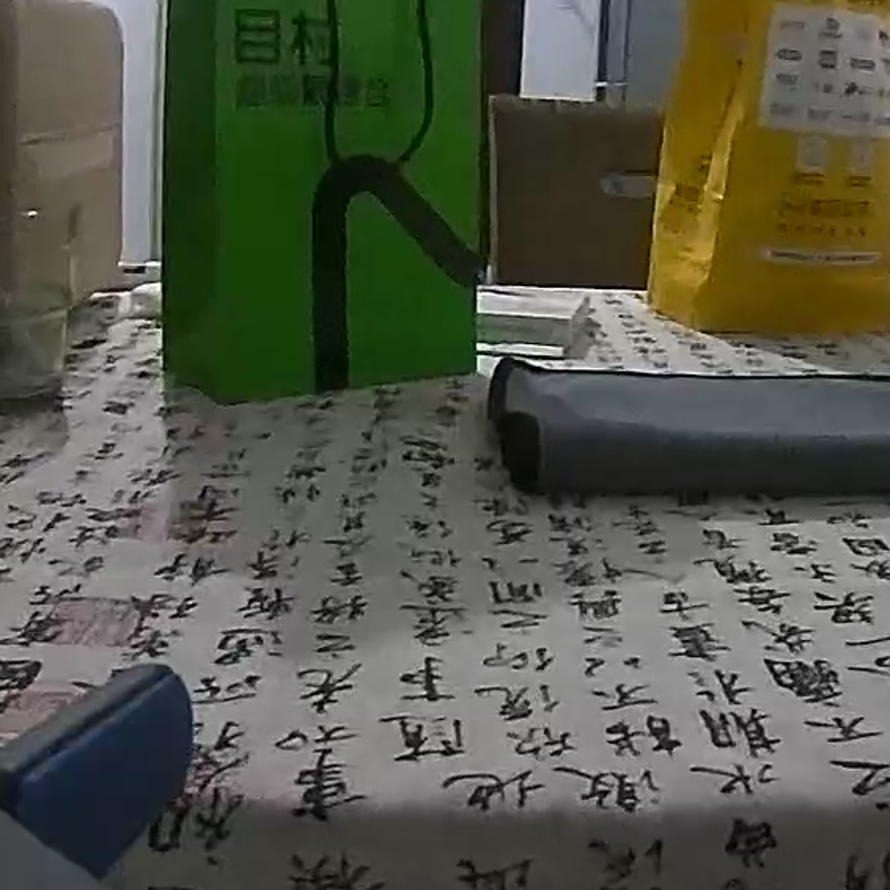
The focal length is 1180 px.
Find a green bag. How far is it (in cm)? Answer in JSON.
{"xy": [318, 36], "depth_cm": 61.2}
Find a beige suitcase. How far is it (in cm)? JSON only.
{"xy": [11, 73], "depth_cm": 61.7}
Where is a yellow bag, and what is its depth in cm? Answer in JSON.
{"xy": [780, 186], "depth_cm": 85.4}
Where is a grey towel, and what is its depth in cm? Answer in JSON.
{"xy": [571, 426], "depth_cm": 51.0}
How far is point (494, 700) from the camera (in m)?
0.333
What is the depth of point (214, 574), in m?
0.404
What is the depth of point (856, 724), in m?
0.324
